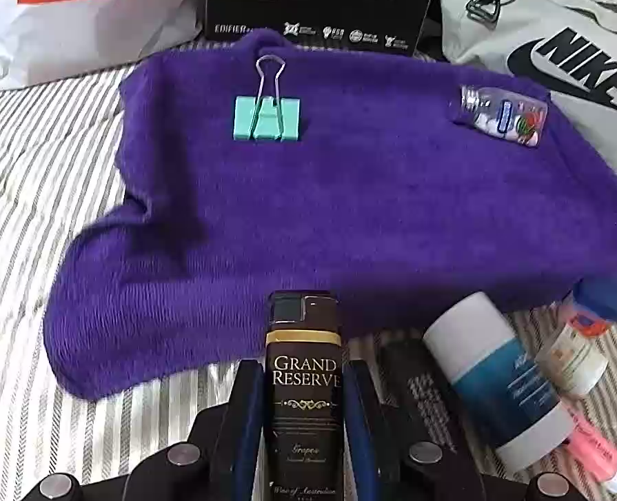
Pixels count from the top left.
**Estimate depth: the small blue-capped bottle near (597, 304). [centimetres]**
~18.4 centimetres.

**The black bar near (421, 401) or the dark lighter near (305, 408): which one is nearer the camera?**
The dark lighter.

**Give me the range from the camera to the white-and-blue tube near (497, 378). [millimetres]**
~152 millimetres.

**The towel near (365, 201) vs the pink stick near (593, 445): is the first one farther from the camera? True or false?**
True.

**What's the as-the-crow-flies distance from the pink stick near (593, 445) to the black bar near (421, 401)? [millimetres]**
~95 millimetres.

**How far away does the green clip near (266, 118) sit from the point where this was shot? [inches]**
~10.2 inches.

